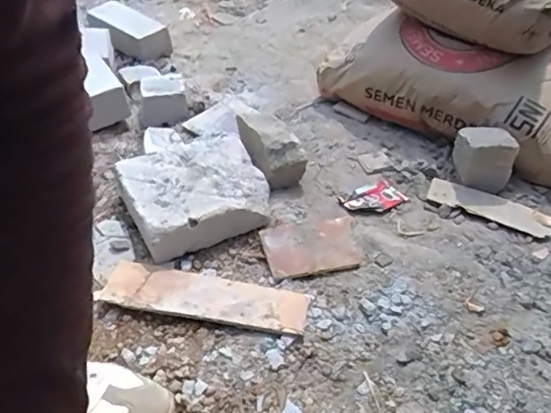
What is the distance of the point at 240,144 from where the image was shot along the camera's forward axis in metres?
0.980

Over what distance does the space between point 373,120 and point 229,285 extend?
0.547m

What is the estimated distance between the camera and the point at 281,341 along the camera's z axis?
2.374 ft

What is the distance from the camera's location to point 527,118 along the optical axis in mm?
937

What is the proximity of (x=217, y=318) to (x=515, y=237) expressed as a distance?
1.679ft

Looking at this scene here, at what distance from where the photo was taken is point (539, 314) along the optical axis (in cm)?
76.4

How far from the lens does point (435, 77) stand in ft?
3.413

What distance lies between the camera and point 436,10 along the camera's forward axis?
104.2 cm

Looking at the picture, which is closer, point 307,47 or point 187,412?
point 187,412

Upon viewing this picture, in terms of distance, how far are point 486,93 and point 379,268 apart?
41.4 centimetres

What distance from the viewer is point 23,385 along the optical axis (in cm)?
28.6

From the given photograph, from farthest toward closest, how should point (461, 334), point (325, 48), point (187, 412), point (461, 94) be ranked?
1. point (325, 48)
2. point (461, 94)
3. point (461, 334)
4. point (187, 412)

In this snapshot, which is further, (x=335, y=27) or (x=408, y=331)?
(x=335, y=27)

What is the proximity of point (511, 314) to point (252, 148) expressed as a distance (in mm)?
503

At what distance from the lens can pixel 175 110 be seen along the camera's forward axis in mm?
1114

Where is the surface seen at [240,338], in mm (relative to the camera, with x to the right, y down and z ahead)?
(-47, 181, 732)

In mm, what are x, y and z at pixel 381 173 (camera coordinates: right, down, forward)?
(201, -62, 1012)

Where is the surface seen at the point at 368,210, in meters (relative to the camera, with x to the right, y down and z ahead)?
(0.162, 0.006, 0.935)

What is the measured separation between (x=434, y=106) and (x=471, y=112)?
7.2cm

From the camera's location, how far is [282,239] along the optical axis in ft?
2.835

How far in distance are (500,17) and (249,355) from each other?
0.733 meters

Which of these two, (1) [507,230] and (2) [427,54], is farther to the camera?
(2) [427,54]

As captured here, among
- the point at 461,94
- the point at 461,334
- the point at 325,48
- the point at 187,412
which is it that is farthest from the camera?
the point at 325,48
